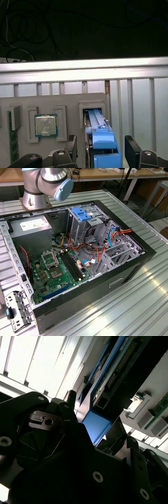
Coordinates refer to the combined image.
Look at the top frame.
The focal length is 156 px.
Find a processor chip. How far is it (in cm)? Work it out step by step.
Location: (46, 125)
Edges: (35, 125), (57, 125)
Size in the image = 57 − 35 = 22 px
Physical size ≈ 3.6 cm
Distance from the camera = focal length × physical size ÷ size in the image = 156 × 3.6 ÷ 22 = 25.5 cm
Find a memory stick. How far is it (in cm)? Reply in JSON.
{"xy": [13, 136], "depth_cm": 24.5}
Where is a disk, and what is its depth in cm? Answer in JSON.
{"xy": [98, 131], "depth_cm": 13.2}
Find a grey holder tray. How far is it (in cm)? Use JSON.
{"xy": [44, 101], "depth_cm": 26.3}
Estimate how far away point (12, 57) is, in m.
1.083
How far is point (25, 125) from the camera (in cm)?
26.0
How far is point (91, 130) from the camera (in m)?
0.136
